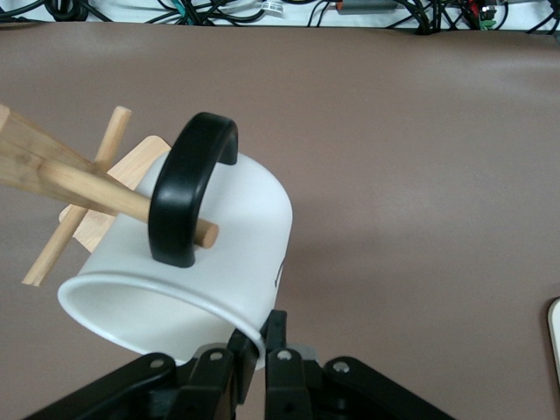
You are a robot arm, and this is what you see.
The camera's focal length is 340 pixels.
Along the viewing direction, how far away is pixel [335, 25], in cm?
I'd estimate 51.9 centimeters.
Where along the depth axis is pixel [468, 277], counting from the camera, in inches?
It's roughly 20.2 inches from the lens.
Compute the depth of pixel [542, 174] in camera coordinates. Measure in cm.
Somewhere near 55.2 centimeters.
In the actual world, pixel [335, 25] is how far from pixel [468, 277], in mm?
That's roughly 436 millimeters.
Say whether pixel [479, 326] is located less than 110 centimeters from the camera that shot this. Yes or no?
Yes
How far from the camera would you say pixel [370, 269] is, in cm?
It's about 48.6 centimeters away.
